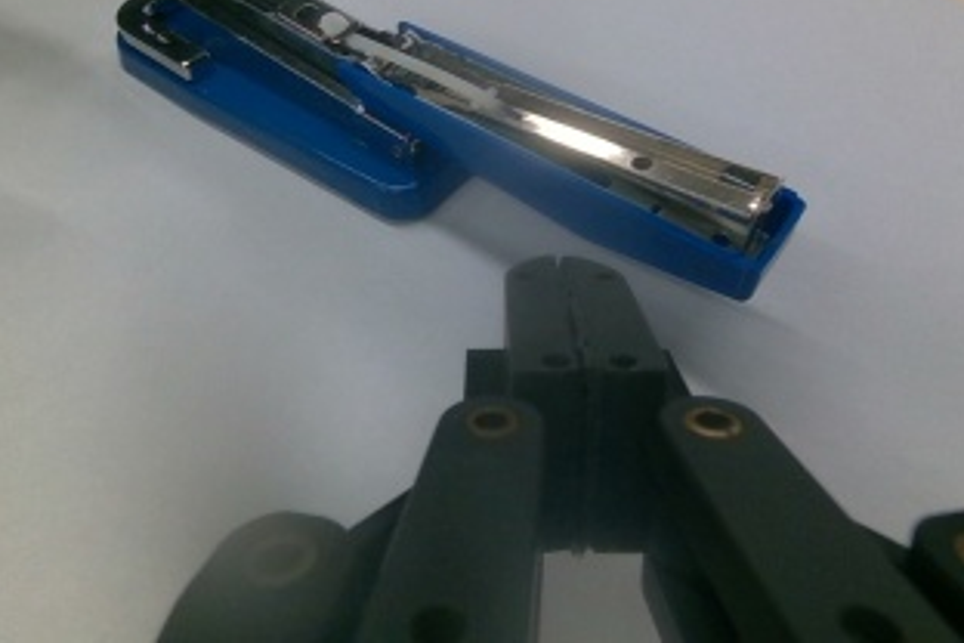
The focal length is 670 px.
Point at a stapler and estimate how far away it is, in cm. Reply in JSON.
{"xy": [384, 109], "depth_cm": 17.0}
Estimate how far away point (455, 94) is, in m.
0.160
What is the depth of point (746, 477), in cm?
6.2
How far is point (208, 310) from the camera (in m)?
0.162
